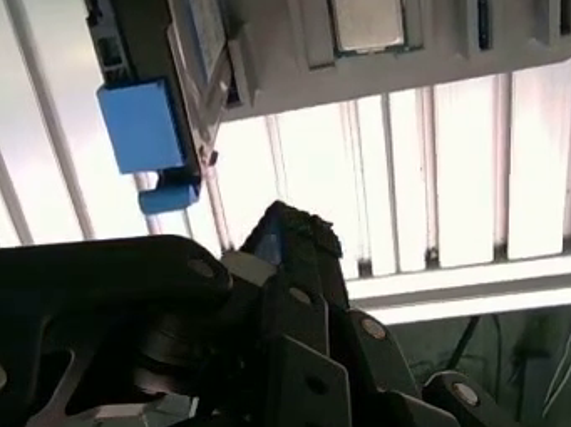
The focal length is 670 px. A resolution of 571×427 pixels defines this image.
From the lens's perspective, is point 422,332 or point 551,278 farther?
point 422,332

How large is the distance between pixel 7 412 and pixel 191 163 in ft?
0.471

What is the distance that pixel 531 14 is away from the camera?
0.332 metres

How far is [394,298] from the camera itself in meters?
0.415

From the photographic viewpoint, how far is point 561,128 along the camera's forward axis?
1.203 ft

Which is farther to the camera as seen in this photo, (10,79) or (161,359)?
(10,79)

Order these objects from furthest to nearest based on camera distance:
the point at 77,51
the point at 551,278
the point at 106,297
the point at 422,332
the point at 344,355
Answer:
1. the point at 422,332
2. the point at 551,278
3. the point at 77,51
4. the point at 344,355
5. the point at 106,297

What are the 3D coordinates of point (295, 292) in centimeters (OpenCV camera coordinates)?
(0.2, 1.5, 12.4)

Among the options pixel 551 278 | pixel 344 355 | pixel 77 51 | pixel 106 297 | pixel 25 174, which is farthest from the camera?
pixel 551 278

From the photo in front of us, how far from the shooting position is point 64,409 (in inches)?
3.68

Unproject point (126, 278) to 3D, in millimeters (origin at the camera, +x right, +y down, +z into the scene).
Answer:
(-24, 10, 99)

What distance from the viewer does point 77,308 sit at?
89mm

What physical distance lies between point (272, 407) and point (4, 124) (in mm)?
329

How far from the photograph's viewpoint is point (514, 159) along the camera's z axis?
1.228 ft

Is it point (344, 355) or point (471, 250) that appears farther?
point (471, 250)

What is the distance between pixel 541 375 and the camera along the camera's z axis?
142.2cm

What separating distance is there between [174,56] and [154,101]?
0.57 inches

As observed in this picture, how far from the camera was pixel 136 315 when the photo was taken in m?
0.100

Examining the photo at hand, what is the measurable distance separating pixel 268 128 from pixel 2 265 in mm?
285

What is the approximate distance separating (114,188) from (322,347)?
29.3 centimetres

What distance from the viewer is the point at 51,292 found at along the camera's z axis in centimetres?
8.8

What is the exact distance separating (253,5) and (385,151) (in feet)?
0.346

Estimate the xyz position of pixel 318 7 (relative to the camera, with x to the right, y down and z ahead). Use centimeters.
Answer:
(1.5, -9.6, 32.6)
